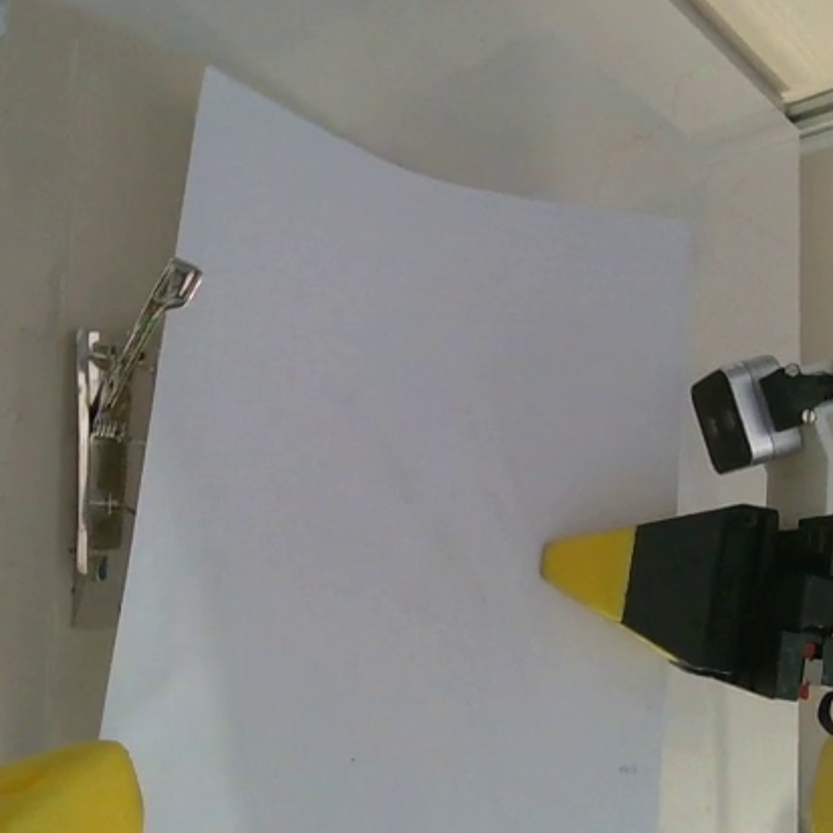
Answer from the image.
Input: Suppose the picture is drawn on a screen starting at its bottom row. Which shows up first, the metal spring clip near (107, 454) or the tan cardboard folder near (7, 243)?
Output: the metal spring clip
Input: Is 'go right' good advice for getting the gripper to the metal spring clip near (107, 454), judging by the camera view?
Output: no
